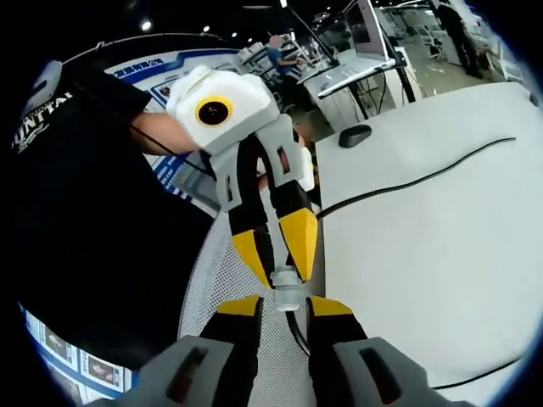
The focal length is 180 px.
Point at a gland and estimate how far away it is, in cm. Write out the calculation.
Position in the image: (288, 287)
Endpoints: (273, 290), (302, 286)
Span in the image = sqrt((302 - 273)**2 + (290 - 286)**2) = 29 px
True span ~ 2.0 cm
Distance from the camera = focal length * true span / span in the image = 180 * 2.0 / 29 = 12.4 cm
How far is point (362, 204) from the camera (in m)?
0.301
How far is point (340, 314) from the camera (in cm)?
7.5
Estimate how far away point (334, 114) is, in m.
1.583
